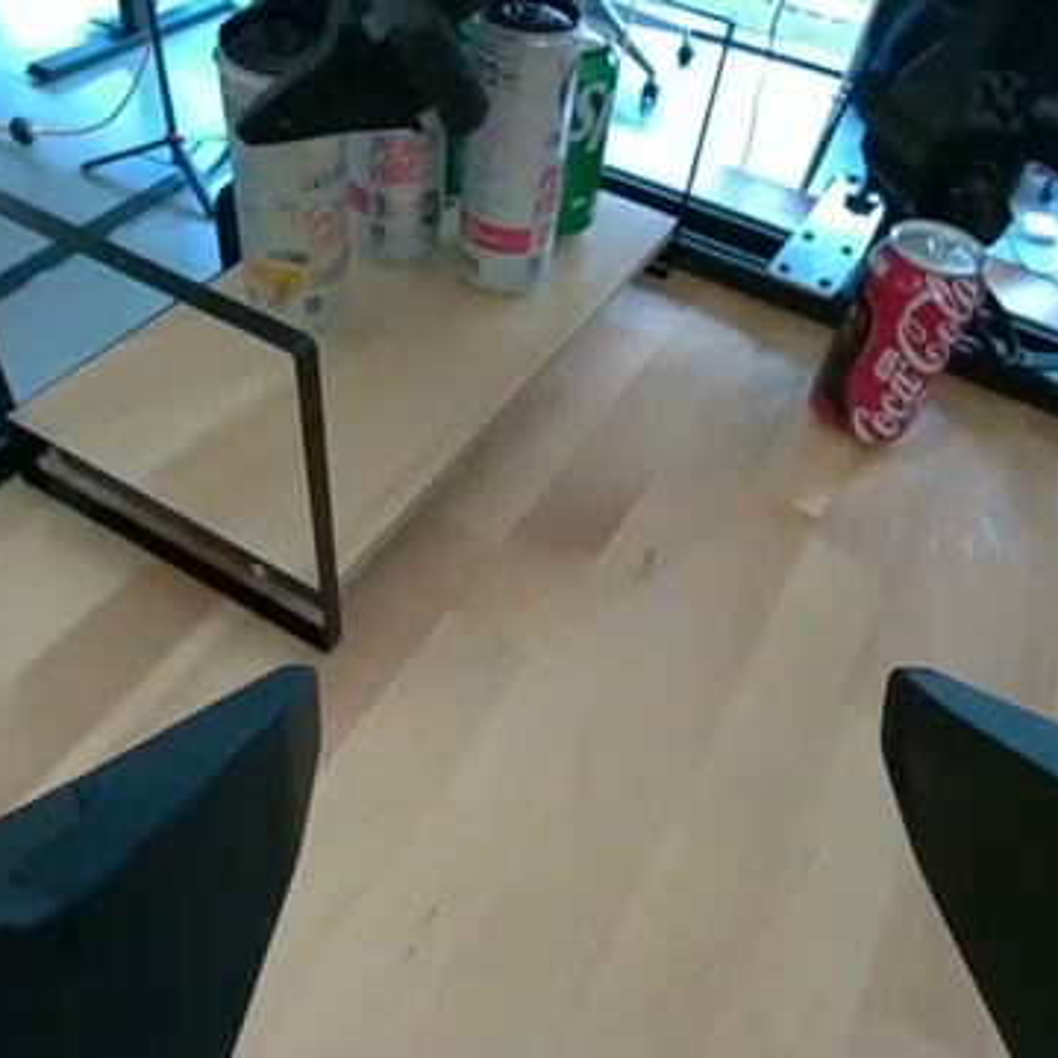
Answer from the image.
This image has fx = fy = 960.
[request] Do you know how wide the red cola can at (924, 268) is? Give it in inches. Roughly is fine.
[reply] 2 in.
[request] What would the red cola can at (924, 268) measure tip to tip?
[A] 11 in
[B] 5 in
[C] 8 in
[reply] B
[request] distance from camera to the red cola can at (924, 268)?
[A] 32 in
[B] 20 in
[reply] B
